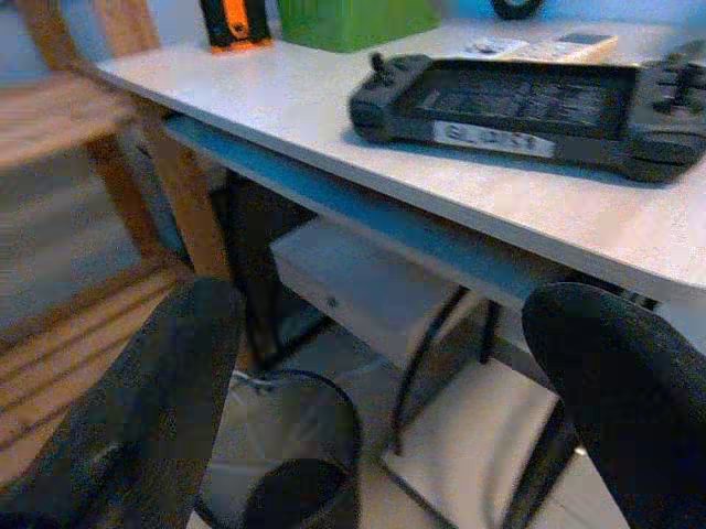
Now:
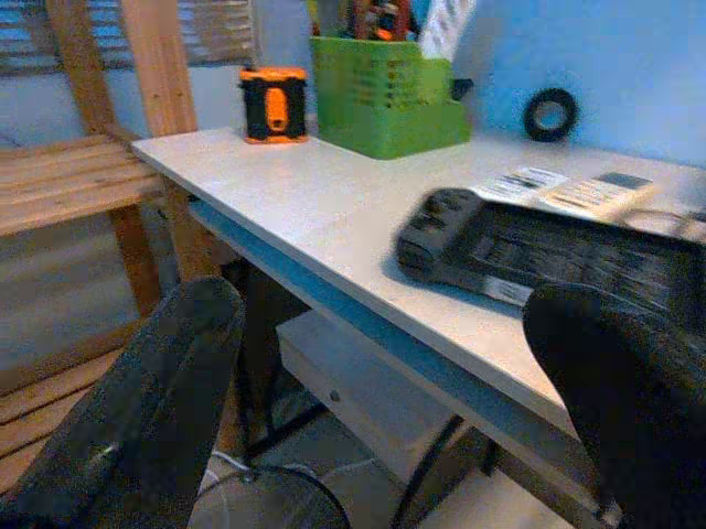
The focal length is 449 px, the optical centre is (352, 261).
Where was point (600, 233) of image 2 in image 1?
[541, 73]
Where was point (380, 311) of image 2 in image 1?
[342, 173]
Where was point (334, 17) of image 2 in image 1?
out of view
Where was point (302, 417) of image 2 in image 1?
[308, 331]
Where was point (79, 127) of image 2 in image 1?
[40, 64]
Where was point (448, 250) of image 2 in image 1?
[396, 103]
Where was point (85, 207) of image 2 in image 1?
[61, 138]
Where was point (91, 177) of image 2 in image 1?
[59, 112]
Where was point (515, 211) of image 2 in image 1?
[462, 65]
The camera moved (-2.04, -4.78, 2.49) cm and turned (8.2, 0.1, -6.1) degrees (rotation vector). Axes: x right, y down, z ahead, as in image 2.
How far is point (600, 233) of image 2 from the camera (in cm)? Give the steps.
Match in image 1: (541, 73)
Lens distortion: small
Without the rotation = (541, 73) rotated by (-8.2, -0.1, 6.1) degrees = (546, 164)
Shift in y = 164 - 233 = -69 px
Pixels from centre = 164 - 261 = -97 px
Depth = (focal length * move down - pixels from centre * move ahead) / shift = (449 * (-4.78) - (-97) * 2.49) / (-69) = (-2146.22 - (-241.53)) / (-69) = -1904.69 / (-69) = 27.6 cm
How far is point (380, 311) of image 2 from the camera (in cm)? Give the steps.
Match in image 1: (342, 173)
Lens distortion: small
Without the rotation = (342, 173) rotated by (-8.2, -0.1, 6.1) degrees = (347, 238)
Shift in y = 238 - 311 = -73 px
Pixels from centre = 238 - 261 = -23 px
Depth = (focal length * move down - pixels from centre * move ahead) / shift = (449 * (-4.78) - (-23) * 2.49) / (-73) = (-2146.22 - (-57.27)) / (-73) = -2088.95 / (-73) = 28.6 cm
